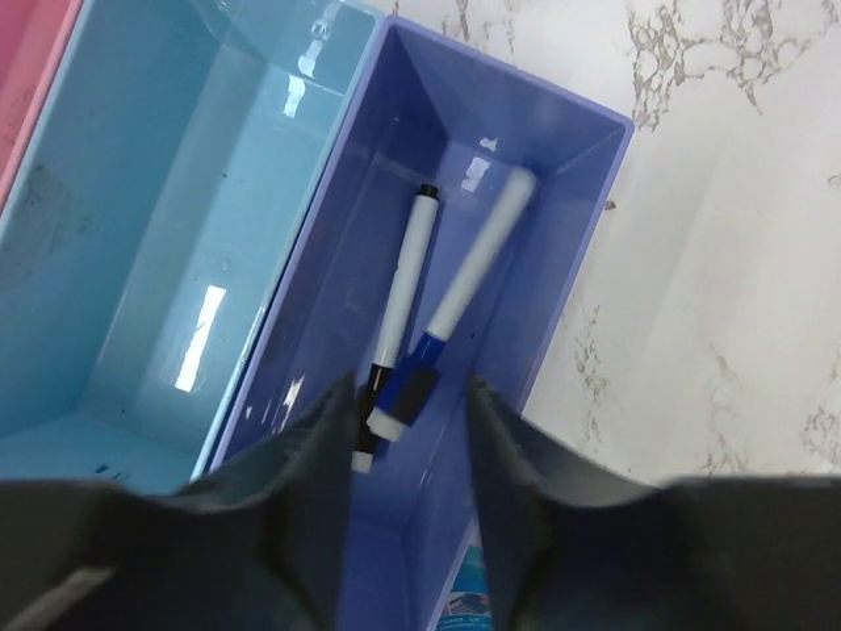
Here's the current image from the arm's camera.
how far sideways is the light blue tray at pixel (185,137) from the tool tip
No need to be exact. Answer: Left by 89 mm
Test item: indicate whether the pink tray at pixel (36,26) is located left or right of the gripper. Answer: Left
Along the approach axis, how far is the light blue tray at pixel (185,137) ahead of the jaws? No need to be exact. Answer: 104 mm
Please estimate how far the pink tray at pixel (36,26) lies ahead of the gripper tips along its pointing axis. No need to be exact. Answer: 138 mm
